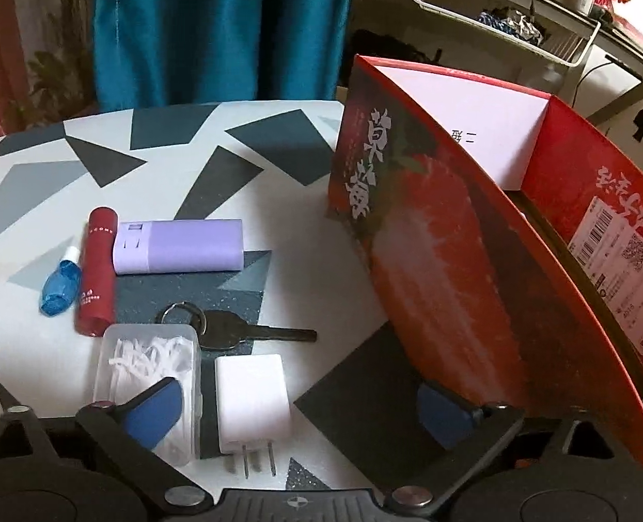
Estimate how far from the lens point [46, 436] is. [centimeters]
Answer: About 6.4cm.
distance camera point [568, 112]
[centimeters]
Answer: About 28.8cm.
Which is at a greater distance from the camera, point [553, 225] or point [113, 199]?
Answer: Point [553, 225].
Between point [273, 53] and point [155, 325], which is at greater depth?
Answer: Point [273, 53].
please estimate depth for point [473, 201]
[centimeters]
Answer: About 15.1cm.
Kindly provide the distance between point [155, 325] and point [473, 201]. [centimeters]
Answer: About 16.1cm.
